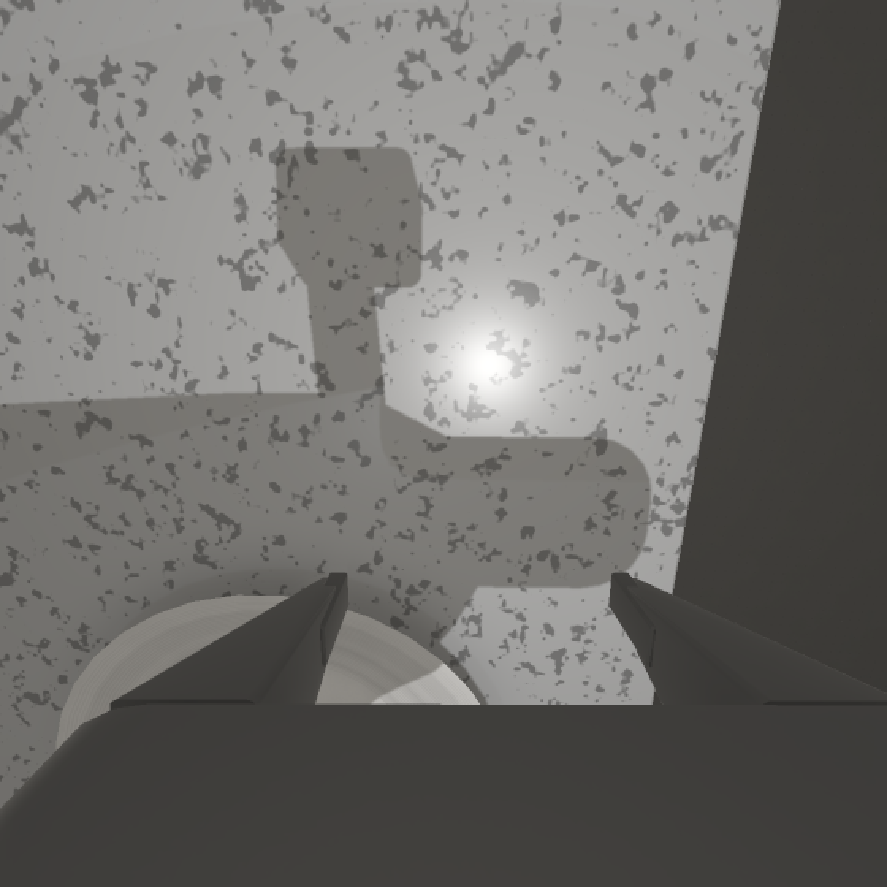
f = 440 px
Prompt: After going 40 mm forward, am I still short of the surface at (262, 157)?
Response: Yes

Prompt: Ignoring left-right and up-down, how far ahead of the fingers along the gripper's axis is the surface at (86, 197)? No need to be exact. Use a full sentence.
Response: Along the gripper's pointing direction, the surface at (86, 197) lies ahead of the fingertips by 0.09 m.

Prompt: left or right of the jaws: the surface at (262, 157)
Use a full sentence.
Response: The side of the gripper that the surface at (262, 157) is on is the left.

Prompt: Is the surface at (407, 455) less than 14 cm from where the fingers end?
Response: Yes

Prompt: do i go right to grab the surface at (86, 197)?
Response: No

